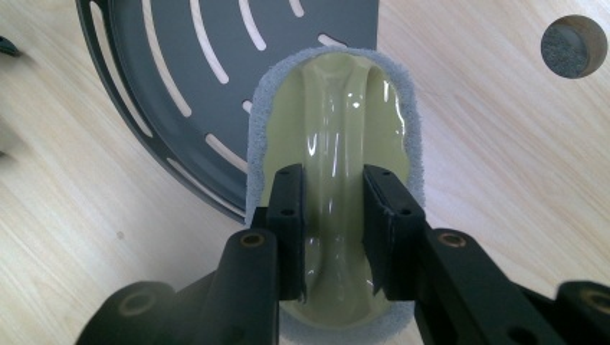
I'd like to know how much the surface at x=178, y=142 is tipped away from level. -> 6°
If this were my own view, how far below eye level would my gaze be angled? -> 87°
